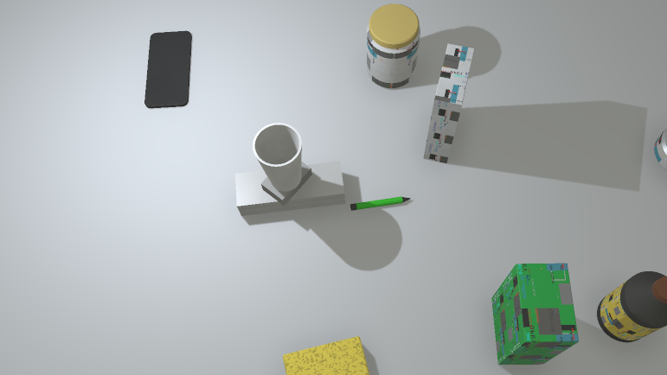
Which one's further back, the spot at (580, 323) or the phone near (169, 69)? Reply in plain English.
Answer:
When the spot at (580, 323) and the phone near (169, 69) are compared by camera distance, the farther is the phone near (169, 69).
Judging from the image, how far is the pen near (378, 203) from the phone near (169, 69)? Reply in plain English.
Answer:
distance from the pen near (378, 203) to the phone near (169, 69) is roughly 16.9 inches
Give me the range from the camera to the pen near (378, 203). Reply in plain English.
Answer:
The range from the camera to the pen near (378, 203) is 39.0 inches.
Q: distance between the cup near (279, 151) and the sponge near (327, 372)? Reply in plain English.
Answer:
The distance from the cup near (279, 151) to the sponge near (327, 372) is 12.3 inches.
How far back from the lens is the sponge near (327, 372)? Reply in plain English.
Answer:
In camera coordinates, the sponge near (327, 372) has a depth of 34.4 inches.
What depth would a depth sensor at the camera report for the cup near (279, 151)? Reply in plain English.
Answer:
The z-distance from the camera to the cup near (279, 151) is 36.7 inches.
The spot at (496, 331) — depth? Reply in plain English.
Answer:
The estimated depth of the spot at (496, 331) from the camera is 35.7 inches.
